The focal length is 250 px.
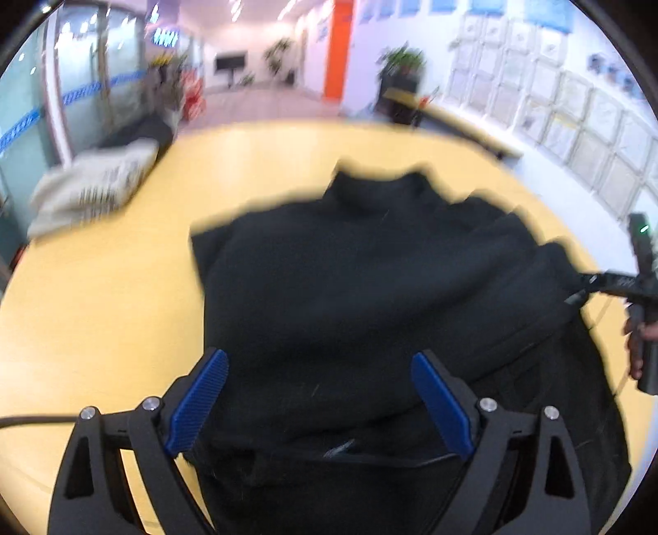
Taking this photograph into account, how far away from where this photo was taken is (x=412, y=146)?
55.3 centimetres

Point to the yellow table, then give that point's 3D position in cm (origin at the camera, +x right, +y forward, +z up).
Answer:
(103,309), at (-23.1, 19.4, -3.0)

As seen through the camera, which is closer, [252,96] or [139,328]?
[139,328]

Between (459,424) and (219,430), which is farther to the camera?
(219,430)

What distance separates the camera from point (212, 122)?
310.8 cm

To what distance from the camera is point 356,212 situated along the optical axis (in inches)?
11.00

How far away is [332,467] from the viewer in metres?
0.123

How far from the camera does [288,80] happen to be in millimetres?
4950

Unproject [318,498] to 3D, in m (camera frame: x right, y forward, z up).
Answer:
(-0.001, 0.110, -0.130)

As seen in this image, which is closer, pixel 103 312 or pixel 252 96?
pixel 103 312

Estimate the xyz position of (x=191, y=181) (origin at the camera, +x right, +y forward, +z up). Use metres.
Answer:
(-0.213, 0.359, 0.165)

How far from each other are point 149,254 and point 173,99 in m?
4.731

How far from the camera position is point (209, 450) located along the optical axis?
118 mm

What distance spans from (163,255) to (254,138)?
0.373 m

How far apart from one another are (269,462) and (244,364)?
6.5 centimetres

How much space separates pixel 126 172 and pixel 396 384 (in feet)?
1.634

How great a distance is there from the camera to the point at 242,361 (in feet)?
0.498

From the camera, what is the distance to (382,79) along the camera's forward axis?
2.190 m

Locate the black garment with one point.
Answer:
(370, 296)
